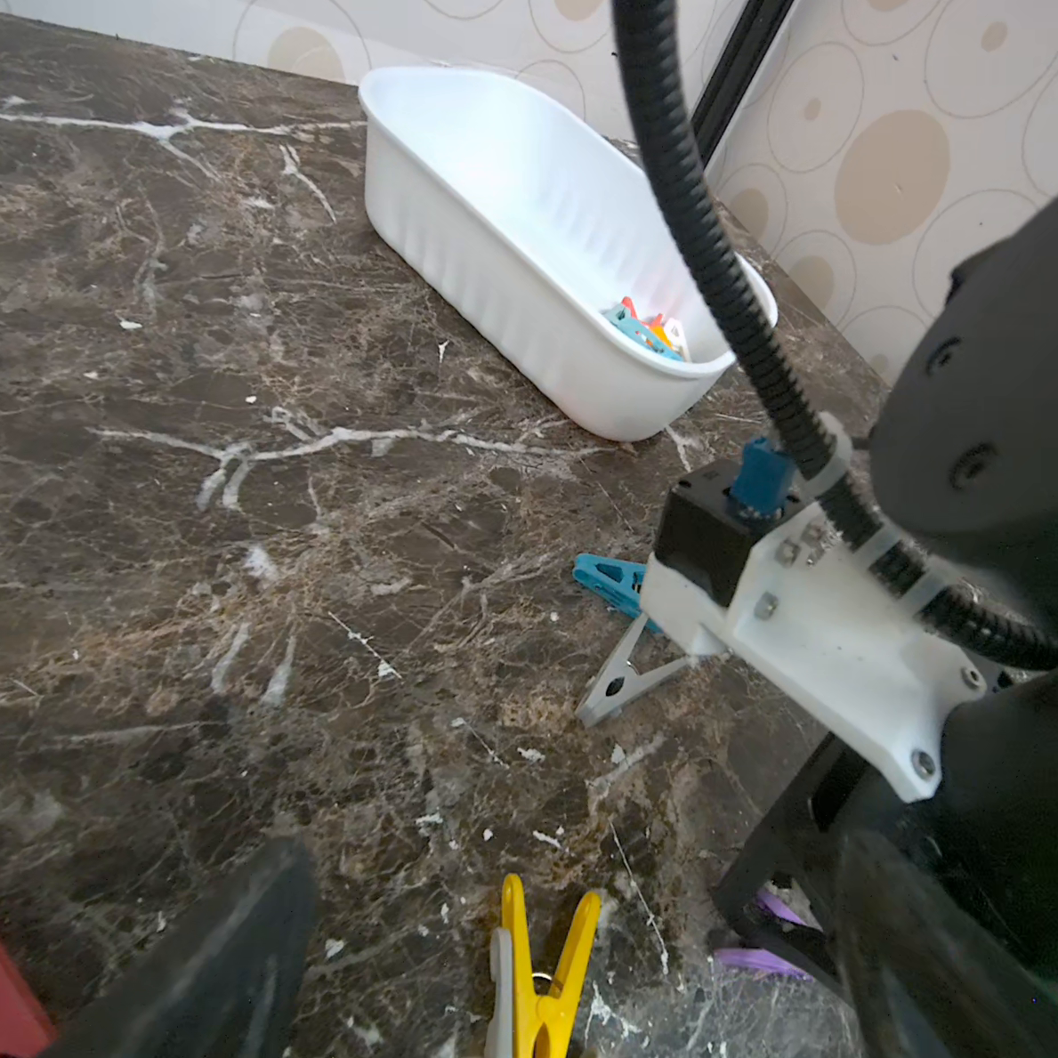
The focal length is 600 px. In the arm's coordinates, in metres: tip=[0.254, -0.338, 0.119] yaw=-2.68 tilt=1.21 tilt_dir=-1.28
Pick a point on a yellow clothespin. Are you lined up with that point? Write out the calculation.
Yellow clothespin: at (545, 1017)
Spot straight below the gripper: (413, 961)
Error right in the image: about 0.036 m
Error up in the image: about -0.011 m
Image right, in the arm's axes = (cos(yaw), sin(yaw)) = (cos(-2.68), sin(-2.68)) = (-0.895, -0.445)
Image up, in the arm's axes = (-sin(yaw), cos(yaw)) = (0.445, -0.895)
Move = error right * image right + error up * image up = 0.036 * (-0.895, -0.445) + (-0.011) * (0.445, -0.895) = (-0.037, -0.006) m
Goal = tip + move = (0.254, -0.338) + (-0.037, -0.006) = (0.217, -0.344) m
Distance to move = sqrt((-0.037)^2 + (-0.006)^2) = 0.037 m
Lined up (within 0.02 m)? 0.037 >= 0.02, so no
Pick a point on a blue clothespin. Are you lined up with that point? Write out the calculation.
Blue clothespin: at (610, 576)
Spot straight below the gripper: (413, 961)
Error right in the image: about 0.065 m
Error up in the image: about 0.143 m
Image right, in the arm's axes = (cos(yaw), sin(yaw)) = (cos(-2.68), sin(-2.68)) = (-0.895, -0.445)
Image up, in the arm's axes = (-sin(yaw), cos(yaw)) = (0.445, -0.895)
Move = error right * image right + error up * image up = 0.065 * (-0.895, -0.445) + 0.143 * (0.445, -0.895) = (0.005, -0.157) m
Goal = tip + move = (0.254, -0.338) + (0.005, -0.157) = (0.259, -0.495) m
Distance to move = sqrt(0.005^2 + (-0.157)^2) = 0.157 m
Lined up (within 0.02 m)? 0.157 >= 0.02, so no
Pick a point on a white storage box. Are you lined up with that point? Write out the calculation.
White storage box: at (504, 235)
Spot straight below the gripper: (413, 961)
Error right in the image: about -0.018 m (as if seen from straight overhead; perspective puts the point's pixel right of the landing spot)
Error up in the image: about 0.259 m
Image right, in the arm's axes = (cos(yaw), sin(yaw)) = (cos(-2.68), sin(-2.68)) = (-0.895, -0.445)
Image up, in the arm's axes = (-sin(yaw), cos(yaw)) = (0.445, -0.895)
Move = error right * image right + error up * image up = -0.018 * (-0.895, -0.445) + 0.259 * (0.445, -0.895) = (0.131, -0.224) m
Goal = tip + move = (0.254, -0.338) + (0.131, -0.224) = (0.385, -0.562) m
Distance to move = sqrt(0.131^2 + (-0.224)^2) = 0.259 m
Lined up (within 0.02 m)? 0.259 >= 0.02, so no
